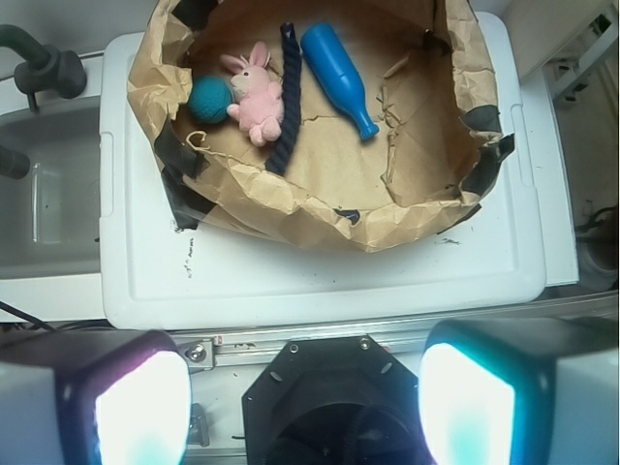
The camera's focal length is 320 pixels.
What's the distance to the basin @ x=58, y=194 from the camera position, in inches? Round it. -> 13 inches
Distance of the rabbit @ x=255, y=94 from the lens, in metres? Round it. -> 0.27 metres
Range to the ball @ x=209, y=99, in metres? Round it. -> 0.27 metres
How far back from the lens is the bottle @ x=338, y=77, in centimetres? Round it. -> 28 centimetres
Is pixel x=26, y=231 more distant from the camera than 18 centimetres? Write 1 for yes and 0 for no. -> 1
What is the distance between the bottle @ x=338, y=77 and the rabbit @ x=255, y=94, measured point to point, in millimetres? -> 75 millimetres
